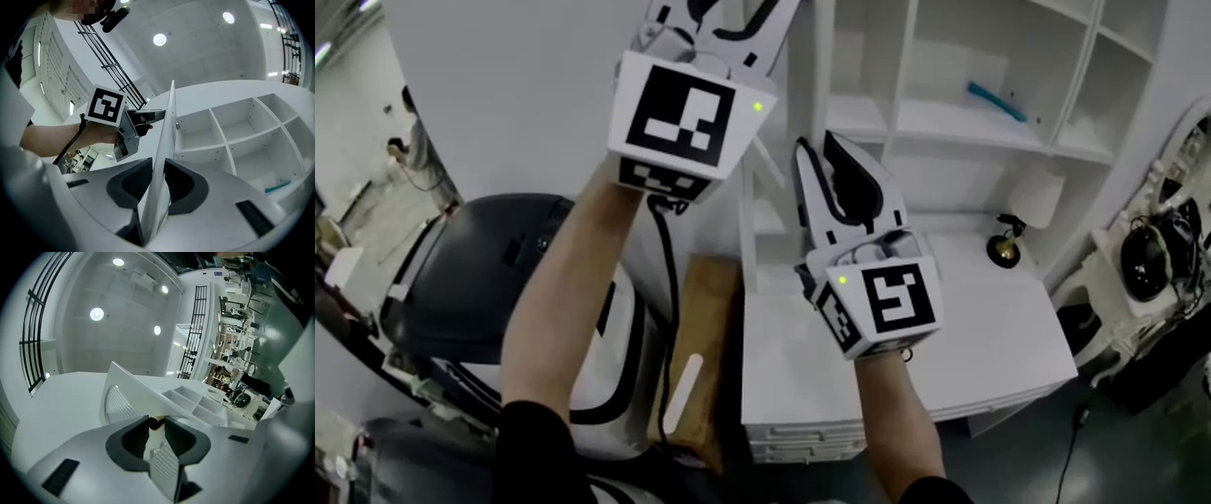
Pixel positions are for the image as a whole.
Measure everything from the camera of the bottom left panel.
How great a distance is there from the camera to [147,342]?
4970 mm

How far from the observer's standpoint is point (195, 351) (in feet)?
14.69

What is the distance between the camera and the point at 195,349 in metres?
4.52

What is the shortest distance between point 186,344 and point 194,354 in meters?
0.92

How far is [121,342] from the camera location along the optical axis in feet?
12.97

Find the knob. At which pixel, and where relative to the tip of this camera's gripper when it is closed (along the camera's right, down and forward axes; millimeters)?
[156,422], offset (-8, 12, -8)

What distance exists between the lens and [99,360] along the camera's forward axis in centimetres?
352.4

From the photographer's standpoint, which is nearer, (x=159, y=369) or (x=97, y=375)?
(x=97, y=375)

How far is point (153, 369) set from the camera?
19.827 ft

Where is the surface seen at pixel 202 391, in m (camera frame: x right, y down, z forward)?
(1.111, 0.286, 1.608)

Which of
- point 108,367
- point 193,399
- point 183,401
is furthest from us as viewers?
point 108,367

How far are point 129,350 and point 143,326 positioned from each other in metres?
1.90

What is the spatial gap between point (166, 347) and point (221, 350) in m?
4.76

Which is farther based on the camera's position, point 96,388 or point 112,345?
point 112,345

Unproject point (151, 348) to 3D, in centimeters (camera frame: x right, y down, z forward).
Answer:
(-37.2, -231.4, 539.2)

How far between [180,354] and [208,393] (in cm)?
534.1

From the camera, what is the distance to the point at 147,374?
6.03 metres

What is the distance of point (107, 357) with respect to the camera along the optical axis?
12.355 ft
